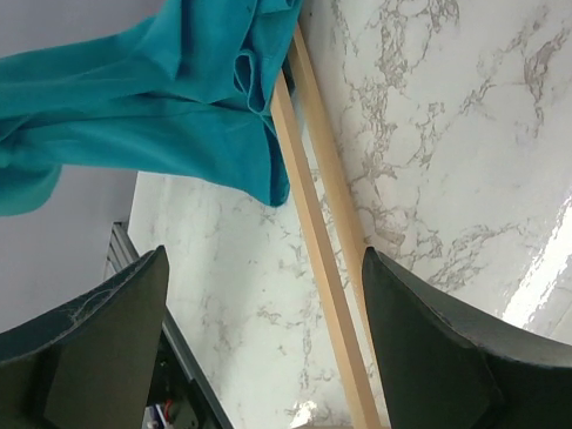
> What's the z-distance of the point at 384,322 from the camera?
Around 12.3 cm.
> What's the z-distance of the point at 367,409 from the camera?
Around 28.9 cm.
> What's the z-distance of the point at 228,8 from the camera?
Around 35.5 cm.
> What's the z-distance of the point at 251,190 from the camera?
Around 42.2 cm.
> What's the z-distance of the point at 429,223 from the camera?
Around 29.9 cm.
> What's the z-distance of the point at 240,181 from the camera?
Around 42.0 cm.
